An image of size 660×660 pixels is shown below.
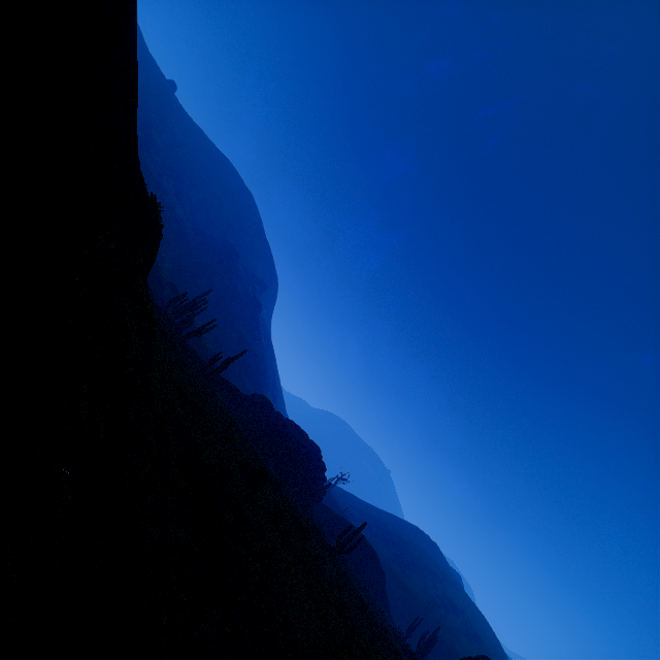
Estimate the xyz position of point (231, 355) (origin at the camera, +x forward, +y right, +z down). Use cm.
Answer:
(6612, -1973, 506)

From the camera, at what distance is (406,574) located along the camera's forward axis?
209 feet

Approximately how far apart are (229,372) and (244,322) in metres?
18.1

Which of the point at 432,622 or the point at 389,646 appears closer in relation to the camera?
the point at 389,646

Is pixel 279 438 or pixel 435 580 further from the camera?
pixel 435 580

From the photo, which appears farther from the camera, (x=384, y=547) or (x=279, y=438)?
(x=384, y=547)

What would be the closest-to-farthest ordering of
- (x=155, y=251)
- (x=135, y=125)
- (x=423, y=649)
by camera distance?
(x=135, y=125), (x=155, y=251), (x=423, y=649)

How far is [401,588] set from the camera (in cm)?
5884

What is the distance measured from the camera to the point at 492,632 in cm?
7062

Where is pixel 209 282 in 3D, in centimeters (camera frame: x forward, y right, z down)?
(7062, -2571, -1026)

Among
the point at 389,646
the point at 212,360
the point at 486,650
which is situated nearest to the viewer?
the point at 389,646

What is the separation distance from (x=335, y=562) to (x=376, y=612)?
491 inches

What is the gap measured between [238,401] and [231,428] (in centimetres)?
2202

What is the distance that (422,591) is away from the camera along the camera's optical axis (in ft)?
205

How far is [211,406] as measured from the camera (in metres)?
16.2

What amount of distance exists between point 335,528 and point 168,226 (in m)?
62.4

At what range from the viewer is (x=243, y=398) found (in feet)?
126

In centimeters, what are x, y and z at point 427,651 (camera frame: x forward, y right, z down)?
(3262, 963, 3176)

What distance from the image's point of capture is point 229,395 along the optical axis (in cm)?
3319

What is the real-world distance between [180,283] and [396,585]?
67752mm

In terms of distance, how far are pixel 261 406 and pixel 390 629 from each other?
23364mm

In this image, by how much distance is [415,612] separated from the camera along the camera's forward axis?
5588 centimetres

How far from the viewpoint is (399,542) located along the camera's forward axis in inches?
2904
